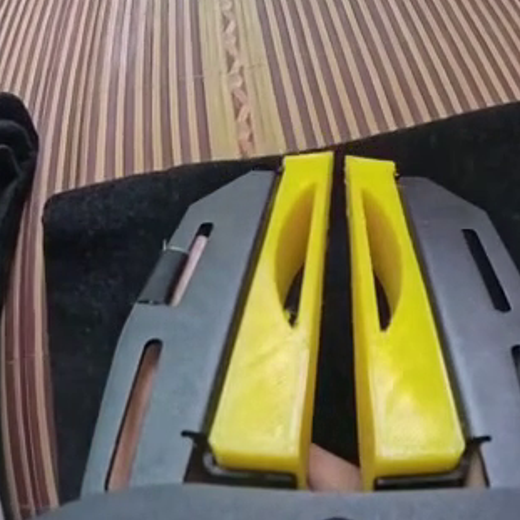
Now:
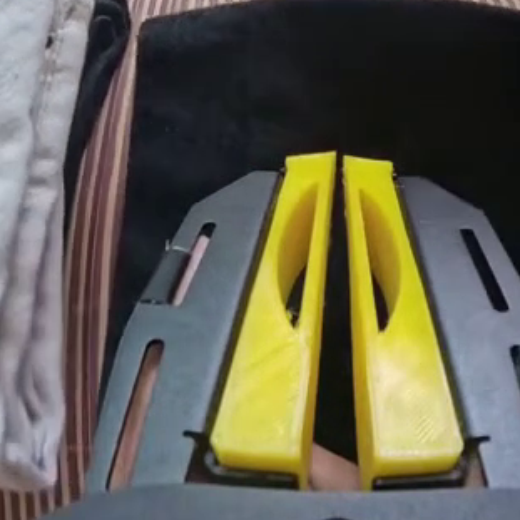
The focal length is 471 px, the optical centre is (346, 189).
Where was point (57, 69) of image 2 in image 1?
out of view
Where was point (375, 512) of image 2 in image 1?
on the gripper
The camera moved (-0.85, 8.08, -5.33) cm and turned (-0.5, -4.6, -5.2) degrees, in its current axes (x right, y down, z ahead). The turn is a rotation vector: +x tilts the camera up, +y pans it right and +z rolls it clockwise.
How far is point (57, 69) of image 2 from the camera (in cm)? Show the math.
Same point in image 1: out of view, so can't triangulate
Depth by eye ~ 22.0 cm
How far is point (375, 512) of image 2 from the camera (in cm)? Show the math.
Same point in image 1: it moves with the camera, so can't triangulate
Depth by eye ~ 5.1 cm
